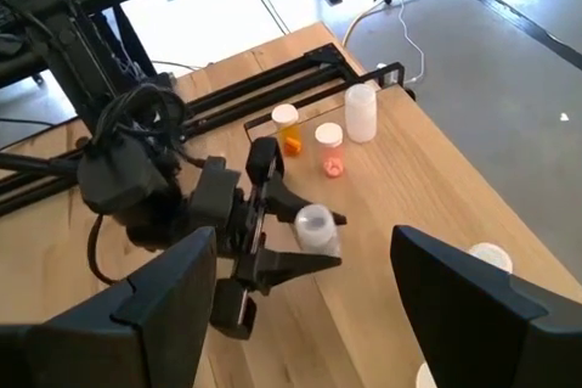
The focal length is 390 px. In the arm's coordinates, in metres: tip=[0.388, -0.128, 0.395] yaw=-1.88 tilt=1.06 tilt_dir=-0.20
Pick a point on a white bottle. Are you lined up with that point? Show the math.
White bottle: pixel (360, 94)
Where the gripper would land, going straight down: below the picture
Offset right in the picture ≈ 0.044 m
Offset up in the picture ≈ 0.269 m
Picture right, in the arm's axes = (cos(yaw), sin(yaw)) = (cos(-1.88), sin(-1.88)) = (-0.304, -0.953)
Picture up, in the arm's axes = (-sin(yaw), cos(yaw)) = (0.953, -0.304)
Move = offset right * picture right + offset up * picture up = 0.044 * (-0.304, -0.953) + 0.269 * (0.953, -0.304) = (0.243, -0.124) m
Goal = tip + move = (0.388, -0.128) + (0.243, -0.124) = (0.631, -0.252) m
Distance to move = sqrt(0.243^2 + (-0.124)^2) = 0.273 m
Lined up (within 0.02 m)? 0.273 >= 0.02, so no
